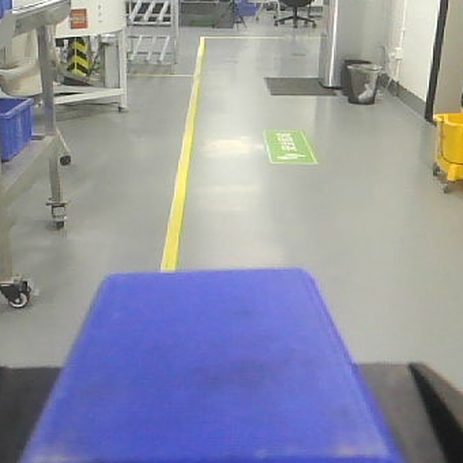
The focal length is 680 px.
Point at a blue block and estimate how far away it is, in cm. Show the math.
Location: (210, 440)
Edge pixels: (38, 422), (383, 422)
Size in the image = 383 - 38 = 345 px
Actual size ≈ 3.9 cm
Depth = focal length * actual size / size in the image = 680 * 3.9 / 345 = 7.7 cm
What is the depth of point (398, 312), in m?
2.160
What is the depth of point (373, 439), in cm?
7.3
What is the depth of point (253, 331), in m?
0.095
